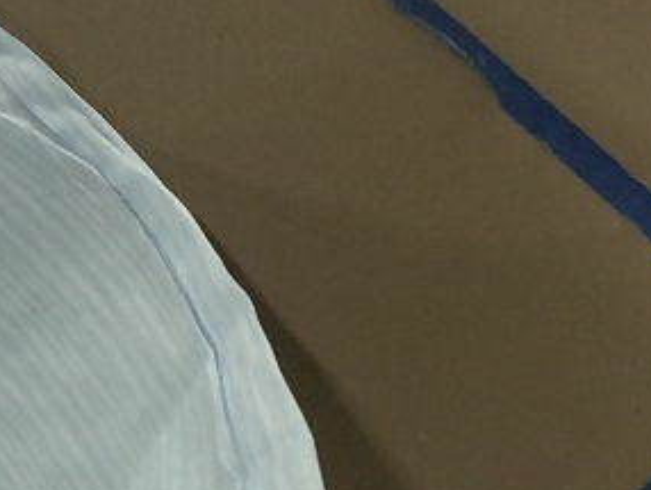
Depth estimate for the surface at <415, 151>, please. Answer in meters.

0.297 meters

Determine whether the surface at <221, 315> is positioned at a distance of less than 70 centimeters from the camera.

yes

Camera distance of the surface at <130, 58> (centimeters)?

31.0 centimeters

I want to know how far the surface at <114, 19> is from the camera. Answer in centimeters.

31.0 centimeters

